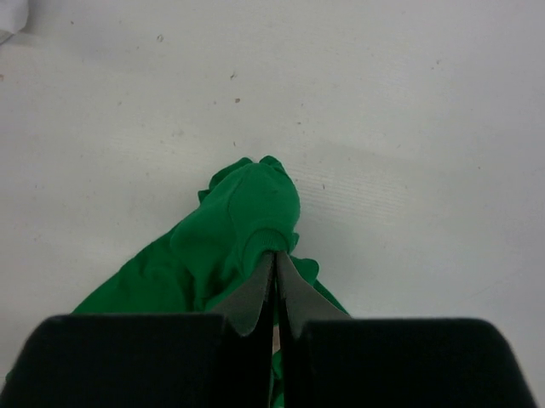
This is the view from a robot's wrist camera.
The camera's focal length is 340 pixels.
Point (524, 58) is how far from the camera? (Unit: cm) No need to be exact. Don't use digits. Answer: Thirty-six centimetres
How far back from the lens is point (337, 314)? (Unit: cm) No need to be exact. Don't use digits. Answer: Eight centimetres
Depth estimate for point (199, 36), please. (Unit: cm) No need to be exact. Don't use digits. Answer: Thirty-seven centimetres
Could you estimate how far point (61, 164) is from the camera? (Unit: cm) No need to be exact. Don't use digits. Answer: Thirty-seven centimetres
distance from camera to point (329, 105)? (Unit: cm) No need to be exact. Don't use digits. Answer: Thirty-seven centimetres
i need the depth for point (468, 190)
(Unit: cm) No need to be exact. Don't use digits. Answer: Thirty-seven centimetres
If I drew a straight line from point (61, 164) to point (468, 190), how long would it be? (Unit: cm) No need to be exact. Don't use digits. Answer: Forty-five centimetres
